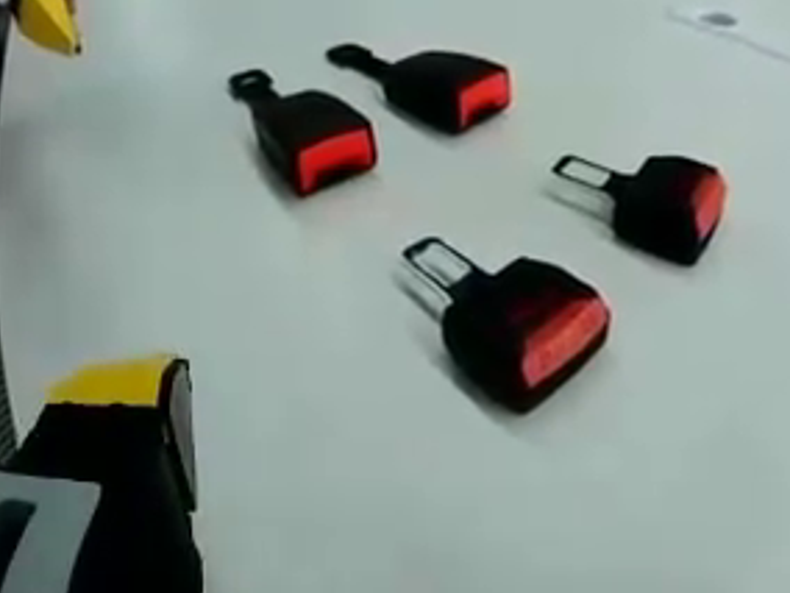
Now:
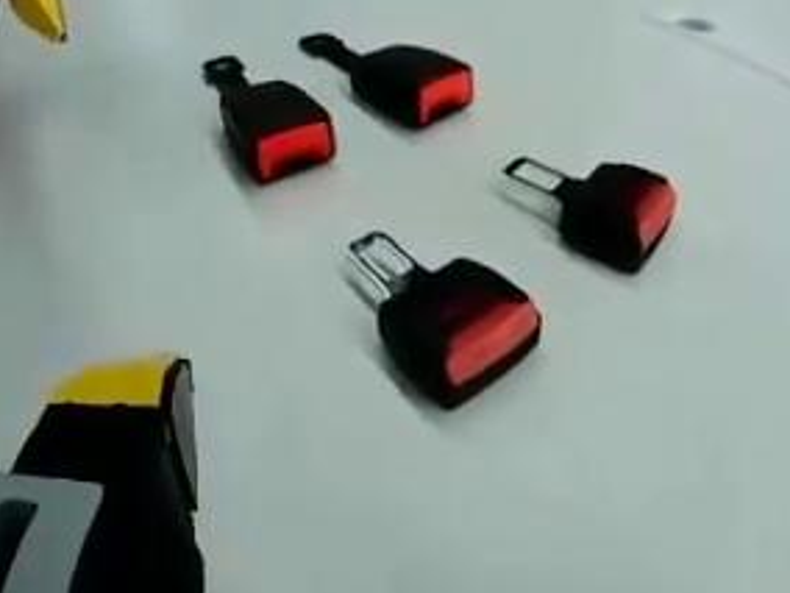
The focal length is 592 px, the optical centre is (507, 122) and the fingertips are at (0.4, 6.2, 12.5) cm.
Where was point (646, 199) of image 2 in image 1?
[699, 189]
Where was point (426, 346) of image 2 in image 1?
[498, 350]
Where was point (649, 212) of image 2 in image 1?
[703, 203]
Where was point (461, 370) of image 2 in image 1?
[535, 371]
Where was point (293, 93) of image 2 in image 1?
[329, 102]
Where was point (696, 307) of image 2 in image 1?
[755, 296]
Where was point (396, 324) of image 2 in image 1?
[461, 330]
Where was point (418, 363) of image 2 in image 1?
[488, 368]
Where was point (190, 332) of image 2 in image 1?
[228, 348]
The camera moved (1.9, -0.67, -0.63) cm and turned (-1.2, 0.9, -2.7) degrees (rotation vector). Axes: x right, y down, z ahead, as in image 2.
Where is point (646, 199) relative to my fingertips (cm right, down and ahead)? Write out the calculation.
Match in image 1: (699, 189)
Lens distortion: too large to triangulate
Depth by eye ≈ 28.3 cm
Right of the camera ≈ 6.8 cm
Down from the camera ≈ 3.8 cm
From the fingertips = (right, down, depth) − fingertips = (6.8, 3.8, 28.3) − (0.4, 6.2, 12.5) = (6.4, -2.4, 15.8) cm
If I closed now, would that point be between the fingertips? no
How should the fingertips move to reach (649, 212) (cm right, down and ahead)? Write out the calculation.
Match in image 1: (703, 203)
Lens distortion: too large to triangulate
Depth by eye ≈ 28.0 cm
Right of the camera ≈ 6.9 cm
Down from the camera ≈ 4.4 cm
From the fingertips = (right, down, depth) − fingertips = (6.9, 4.4, 28.0) − (0.4, 6.2, 12.5) = (6.5, -1.8, 15.5) cm
If I closed now, would that point be between the fingertips? no
